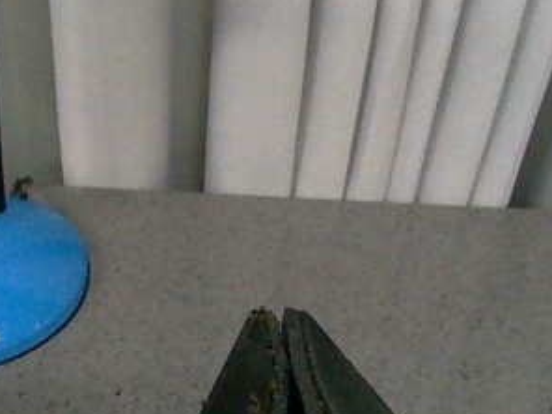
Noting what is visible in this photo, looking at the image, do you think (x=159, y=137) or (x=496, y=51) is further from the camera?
(x=159, y=137)

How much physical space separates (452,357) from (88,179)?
0.261 meters

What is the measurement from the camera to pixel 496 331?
1.432 feet

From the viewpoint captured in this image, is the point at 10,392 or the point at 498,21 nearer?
the point at 10,392

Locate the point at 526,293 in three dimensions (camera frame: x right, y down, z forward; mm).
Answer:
(149, 51, 465)

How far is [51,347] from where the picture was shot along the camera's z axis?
1.284 ft

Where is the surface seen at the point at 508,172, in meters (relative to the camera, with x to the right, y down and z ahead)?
(0.156, -0.024, 0.521)

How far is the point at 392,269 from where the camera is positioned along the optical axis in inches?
18.48

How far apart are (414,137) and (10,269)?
268mm

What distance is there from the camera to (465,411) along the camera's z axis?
15.31 inches

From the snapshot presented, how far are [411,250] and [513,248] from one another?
68 millimetres

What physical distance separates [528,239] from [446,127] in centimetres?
9.2

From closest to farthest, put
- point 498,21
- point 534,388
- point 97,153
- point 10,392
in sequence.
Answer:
point 10,392
point 534,388
point 498,21
point 97,153

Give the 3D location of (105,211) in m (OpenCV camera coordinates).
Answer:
(-0.114, 0.003, 0.488)

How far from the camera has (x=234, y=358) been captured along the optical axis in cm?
8.6

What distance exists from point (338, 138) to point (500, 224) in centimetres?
12.6

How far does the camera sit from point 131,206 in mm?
496

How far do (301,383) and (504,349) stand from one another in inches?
14.46

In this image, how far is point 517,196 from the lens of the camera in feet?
1.862

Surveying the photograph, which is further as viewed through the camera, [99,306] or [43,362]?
[99,306]

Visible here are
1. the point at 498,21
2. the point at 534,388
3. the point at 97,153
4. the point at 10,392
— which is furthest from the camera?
the point at 97,153

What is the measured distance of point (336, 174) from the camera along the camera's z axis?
50.9 centimetres

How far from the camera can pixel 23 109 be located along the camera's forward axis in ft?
1.623
